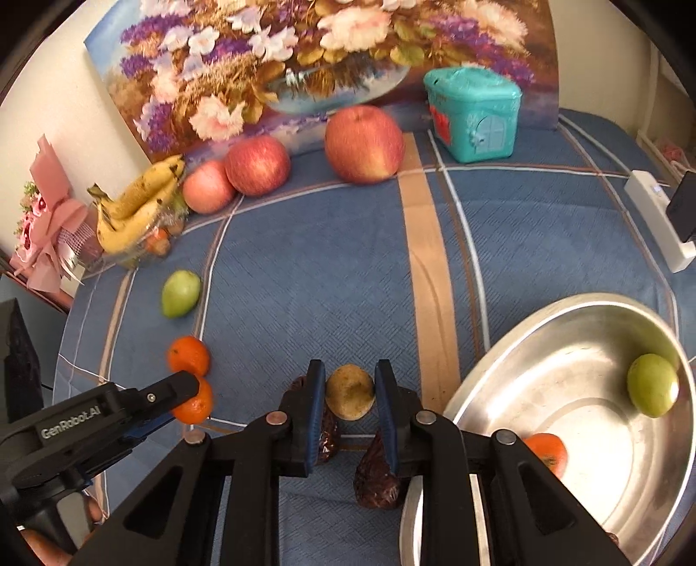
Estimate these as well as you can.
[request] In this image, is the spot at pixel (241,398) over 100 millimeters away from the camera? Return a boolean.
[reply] true
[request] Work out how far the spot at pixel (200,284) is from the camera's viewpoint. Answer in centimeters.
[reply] 25.2 centimeters
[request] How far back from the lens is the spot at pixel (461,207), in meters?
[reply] 0.195 meters
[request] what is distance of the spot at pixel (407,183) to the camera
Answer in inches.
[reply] 8.9 inches
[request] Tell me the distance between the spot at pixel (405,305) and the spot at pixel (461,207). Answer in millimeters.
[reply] 98 millimeters
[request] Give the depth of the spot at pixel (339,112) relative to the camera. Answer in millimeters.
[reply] 209 millimeters
